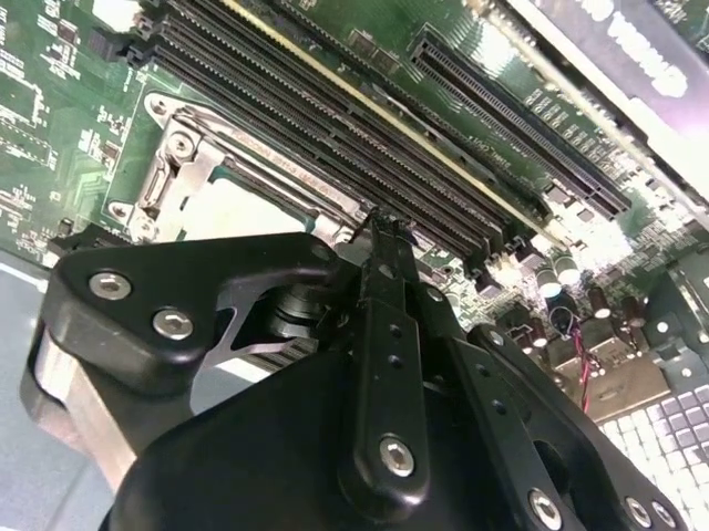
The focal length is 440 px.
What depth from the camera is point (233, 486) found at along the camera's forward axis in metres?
0.06

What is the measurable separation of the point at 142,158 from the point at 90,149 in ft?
0.07

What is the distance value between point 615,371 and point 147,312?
0.19m

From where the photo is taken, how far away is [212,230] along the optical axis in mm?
174

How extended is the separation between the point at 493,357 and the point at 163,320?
0.251 ft

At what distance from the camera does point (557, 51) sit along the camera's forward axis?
6.5 centimetres

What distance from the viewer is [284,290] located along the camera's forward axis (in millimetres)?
105

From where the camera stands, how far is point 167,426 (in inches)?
2.60

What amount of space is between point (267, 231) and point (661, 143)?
13.1cm

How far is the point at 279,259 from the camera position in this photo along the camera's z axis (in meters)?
0.10

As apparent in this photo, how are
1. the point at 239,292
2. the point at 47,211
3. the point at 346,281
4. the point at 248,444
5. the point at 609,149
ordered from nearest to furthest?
the point at 248,444
the point at 239,292
the point at 346,281
the point at 609,149
the point at 47,211

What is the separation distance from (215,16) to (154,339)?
4.04 inches

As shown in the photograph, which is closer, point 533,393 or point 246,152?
point 533,393

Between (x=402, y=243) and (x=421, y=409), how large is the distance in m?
0.08

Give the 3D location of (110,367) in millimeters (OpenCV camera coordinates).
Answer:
(-38, 16, 68)

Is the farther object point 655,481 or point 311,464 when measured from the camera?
point 655,481

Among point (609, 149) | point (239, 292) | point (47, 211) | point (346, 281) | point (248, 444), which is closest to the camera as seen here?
point (248, 444)

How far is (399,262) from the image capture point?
0.13 m

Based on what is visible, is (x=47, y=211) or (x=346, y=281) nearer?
(x=346, y=281)

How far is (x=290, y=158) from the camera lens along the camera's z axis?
0.513ft

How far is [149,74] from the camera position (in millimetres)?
143

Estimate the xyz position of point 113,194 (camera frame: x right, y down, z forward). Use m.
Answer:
(-0.097, -0.028, 0.177)

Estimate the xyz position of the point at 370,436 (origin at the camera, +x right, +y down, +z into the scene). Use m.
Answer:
(0.003, 0.025, 0.064)
